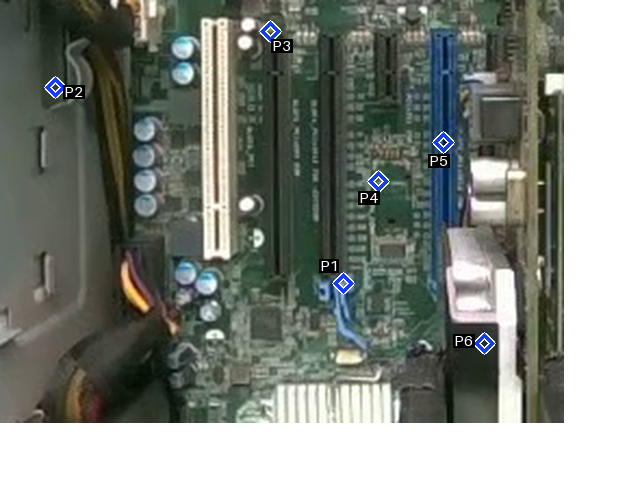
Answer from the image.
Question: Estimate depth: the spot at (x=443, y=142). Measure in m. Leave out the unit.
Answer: 0.31

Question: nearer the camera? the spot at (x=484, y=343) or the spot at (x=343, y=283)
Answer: spot at (x=484, y=343)

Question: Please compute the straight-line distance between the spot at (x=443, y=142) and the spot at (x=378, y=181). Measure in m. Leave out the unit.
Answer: 0.03

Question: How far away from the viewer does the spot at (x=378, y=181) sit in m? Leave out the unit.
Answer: 0.32

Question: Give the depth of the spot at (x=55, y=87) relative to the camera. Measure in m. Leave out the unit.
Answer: 0.28

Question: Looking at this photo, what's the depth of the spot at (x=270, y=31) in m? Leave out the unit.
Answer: 0.32

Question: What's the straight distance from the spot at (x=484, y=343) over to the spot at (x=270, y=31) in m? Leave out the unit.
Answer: 0.21

